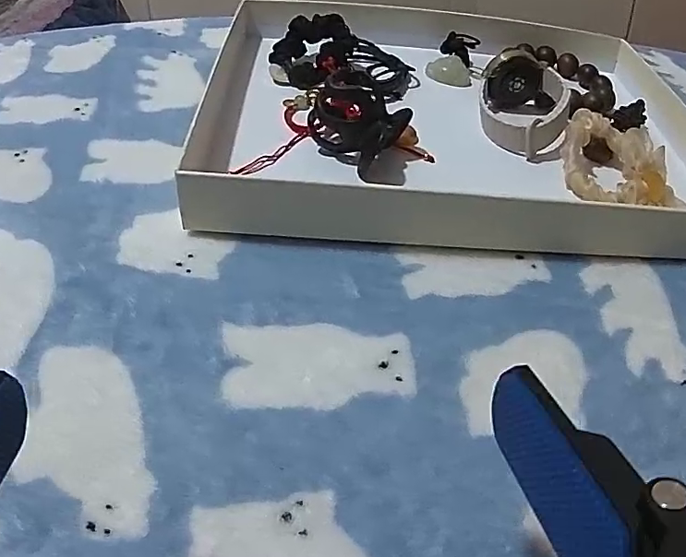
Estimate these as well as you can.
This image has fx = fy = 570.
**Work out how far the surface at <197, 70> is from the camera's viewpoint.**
379 mm.

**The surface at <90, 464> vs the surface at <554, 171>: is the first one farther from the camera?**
No.

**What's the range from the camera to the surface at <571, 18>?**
1147 mm.

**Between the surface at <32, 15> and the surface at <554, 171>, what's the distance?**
1165 mm.

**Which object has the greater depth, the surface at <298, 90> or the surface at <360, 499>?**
The surface at <298, 90>.

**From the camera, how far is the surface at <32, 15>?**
1010 mm.

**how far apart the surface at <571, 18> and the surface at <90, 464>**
1324 mm.

